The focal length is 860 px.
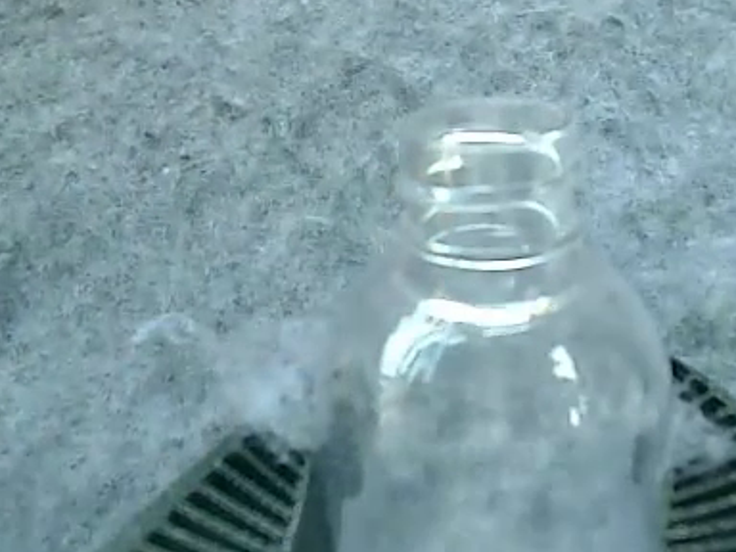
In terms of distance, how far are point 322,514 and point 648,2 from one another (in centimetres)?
17.4

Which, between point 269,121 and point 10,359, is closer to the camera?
point 10,359

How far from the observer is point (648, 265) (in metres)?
0.189

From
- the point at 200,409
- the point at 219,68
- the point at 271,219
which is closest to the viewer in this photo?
the point at 200,409

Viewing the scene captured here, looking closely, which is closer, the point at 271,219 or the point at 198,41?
the point at 271,219

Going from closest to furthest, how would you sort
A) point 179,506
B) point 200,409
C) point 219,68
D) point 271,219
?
point 179,506, point 200,409, point 271,219, point 219,68

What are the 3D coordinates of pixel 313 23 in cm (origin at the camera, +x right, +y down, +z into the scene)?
(-1.5, -6.8, 23.3)

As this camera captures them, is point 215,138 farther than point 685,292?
Yes

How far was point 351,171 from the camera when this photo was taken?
0.207m

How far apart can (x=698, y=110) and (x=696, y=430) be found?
0.126 metres

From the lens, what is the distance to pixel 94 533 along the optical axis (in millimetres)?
168

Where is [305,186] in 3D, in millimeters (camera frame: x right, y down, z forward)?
(-15, -21, 206)

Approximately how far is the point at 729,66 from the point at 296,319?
0.127 metres

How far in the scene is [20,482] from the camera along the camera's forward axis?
0.175 meters

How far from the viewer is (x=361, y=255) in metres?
0.195

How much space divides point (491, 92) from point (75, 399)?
121mm

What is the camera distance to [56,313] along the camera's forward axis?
0.634 feet

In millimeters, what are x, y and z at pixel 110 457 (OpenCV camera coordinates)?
(-51, 36, 176)

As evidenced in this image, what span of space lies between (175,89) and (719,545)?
0.176m

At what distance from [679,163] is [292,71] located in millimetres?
100

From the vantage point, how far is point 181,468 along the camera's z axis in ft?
0.569

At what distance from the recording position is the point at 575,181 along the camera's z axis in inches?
7.90

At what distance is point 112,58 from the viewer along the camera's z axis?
0.231 meters
